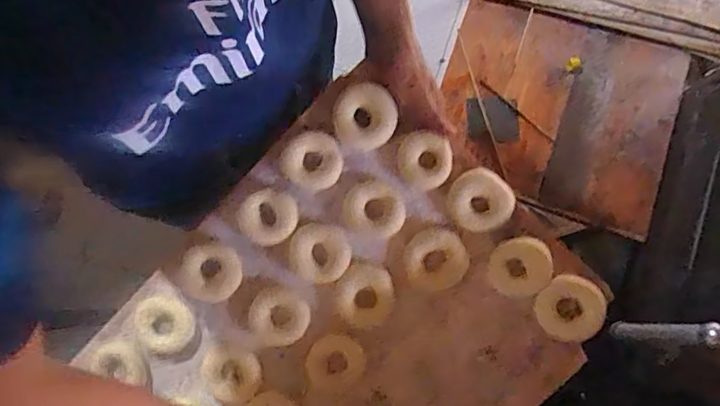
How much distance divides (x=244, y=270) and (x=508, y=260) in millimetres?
307

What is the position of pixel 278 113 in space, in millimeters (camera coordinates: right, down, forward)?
(-93, -102, 606)

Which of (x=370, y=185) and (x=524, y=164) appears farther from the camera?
(x=524, y=164)

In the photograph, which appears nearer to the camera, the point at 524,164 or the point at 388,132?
the point at 388,132

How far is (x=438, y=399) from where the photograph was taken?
0.629m

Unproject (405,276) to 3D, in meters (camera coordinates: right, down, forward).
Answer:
(0.052, 0.085, 0.616)

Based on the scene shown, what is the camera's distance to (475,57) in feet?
3.376

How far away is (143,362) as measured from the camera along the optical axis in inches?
25.49

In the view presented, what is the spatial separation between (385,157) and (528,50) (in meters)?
0.578

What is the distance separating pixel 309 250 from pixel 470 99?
54.6cm

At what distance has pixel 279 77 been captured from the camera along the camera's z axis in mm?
568

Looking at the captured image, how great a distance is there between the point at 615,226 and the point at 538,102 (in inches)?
10.76

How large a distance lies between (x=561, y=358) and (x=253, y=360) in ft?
1.182

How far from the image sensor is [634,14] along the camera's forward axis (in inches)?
40.28

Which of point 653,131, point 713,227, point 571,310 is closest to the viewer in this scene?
point 571,310

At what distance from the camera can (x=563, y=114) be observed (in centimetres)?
101.1

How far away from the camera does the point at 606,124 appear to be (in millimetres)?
1010

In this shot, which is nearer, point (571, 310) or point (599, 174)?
point (571, 310)

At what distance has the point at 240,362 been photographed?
0.642 metres

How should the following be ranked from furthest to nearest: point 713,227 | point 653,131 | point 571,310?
point 653,131 → point 713,227 → point 571,310

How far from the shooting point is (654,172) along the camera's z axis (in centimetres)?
98.6

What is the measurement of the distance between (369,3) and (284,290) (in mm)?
342

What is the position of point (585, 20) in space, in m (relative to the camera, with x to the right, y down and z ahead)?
(0.438, -0.355, 1.034)
